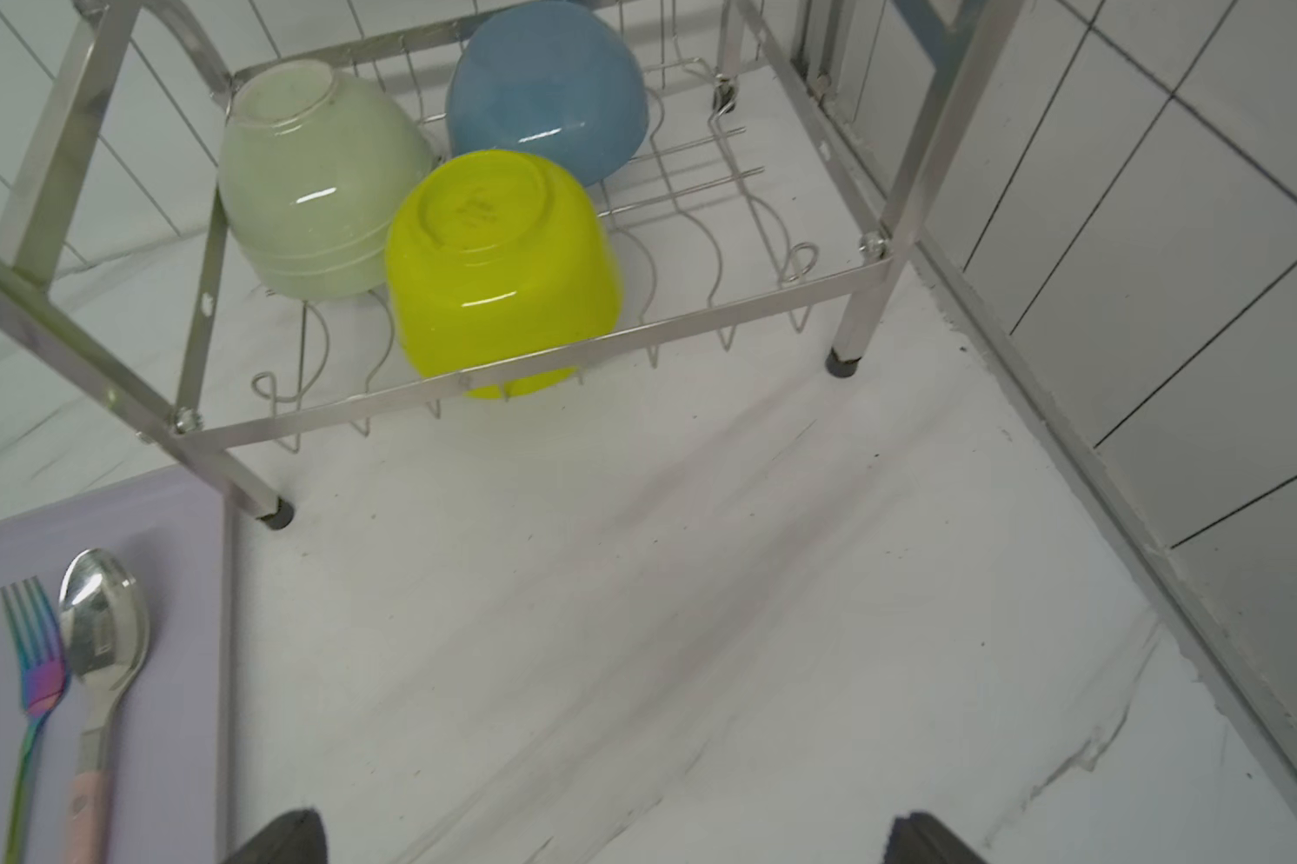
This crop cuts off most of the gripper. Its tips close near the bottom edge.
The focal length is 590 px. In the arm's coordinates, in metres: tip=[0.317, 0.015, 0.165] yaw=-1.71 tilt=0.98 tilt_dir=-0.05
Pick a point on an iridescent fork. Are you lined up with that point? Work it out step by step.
Iridescent fork: at (29, 612)
Going straight down, the gripper lands at: (659, 853)
Gap right in the image ≈ -0.322 m
Gap up in the image ≈ 0.097 m
Image right, in the arm's axes = (cos(yaw), sin(yaw)) = (cos(-1.71), sin(-1.71)) = (-0.139, -0.990)
Image up, in the arm's axes = (-sin(yaw), cos(yaw)) = (0.990, -0.139)
Move = gap right × image right + gap up × image up = -0.322 × (-0.139, -0.990) + 0.097 × (0.990, -0.139) = (0.141, 0.305) m
Goal = tip + move = (0.317, 0.015) + (0.141, 0.305) = (0.458, 0.320) m
Distance to move = √(0.141² + 0.305²) = 0.336 m
Lined up (within 0.02 m)? 0.336 ≥ 0.02, so no
